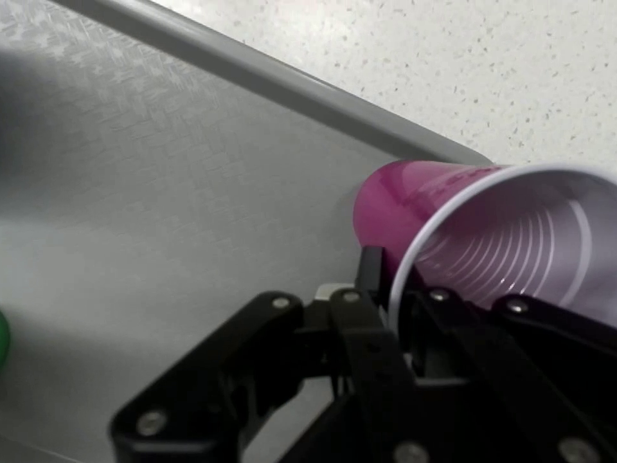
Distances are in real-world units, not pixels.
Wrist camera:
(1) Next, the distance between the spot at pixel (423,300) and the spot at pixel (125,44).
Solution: 23.1 cm
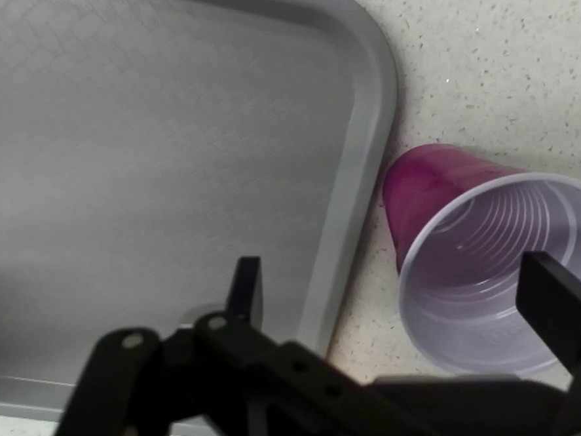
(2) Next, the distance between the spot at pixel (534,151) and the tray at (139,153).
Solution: 23.7 cm
